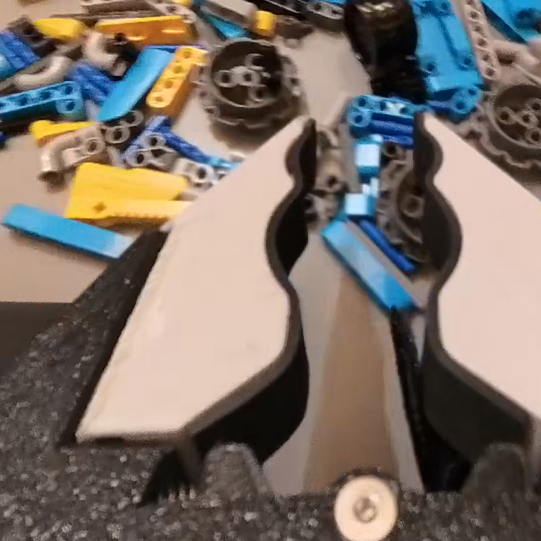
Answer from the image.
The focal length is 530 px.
Prompt: How far back from the lens is the point at (532, 57) (m)?
Response: Around 0.175 meters.

Prompt: What's the z-distance of the point at (449, 61) from the camera (m)?
Response: Approximately 0.200 meters.

Prompt: The point at (399, 349) is how far from the camera (m)?
Response: Estimated at 0.168 meters.

Prompt: camera to the point at (476, 78) distance pls
Report lengths in m.
Response: Roughly 0.190 meters.

